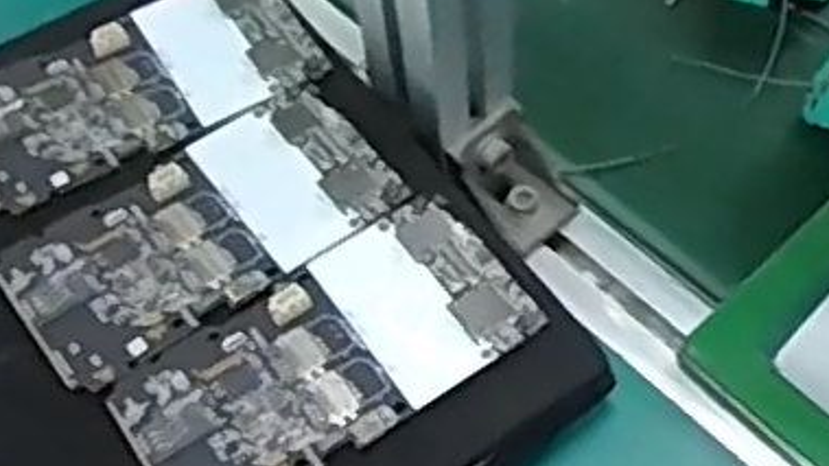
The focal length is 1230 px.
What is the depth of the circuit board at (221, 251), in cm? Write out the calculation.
Edge pixels: (28, 334), (356, 131)
Actual size: about 13.3 cm
Apparent size = sqrt((356 - 28)^2 + (334 - 131)^2) = 386 px
Distance from the camera = focal length * actual size / apparent size = 1230 * 13.3 / 386 = 42.4 cm
